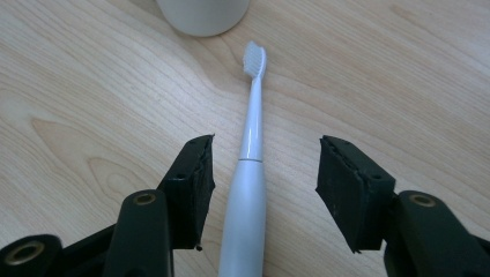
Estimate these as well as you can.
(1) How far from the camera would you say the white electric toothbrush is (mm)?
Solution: I'd estimate 137 mm.
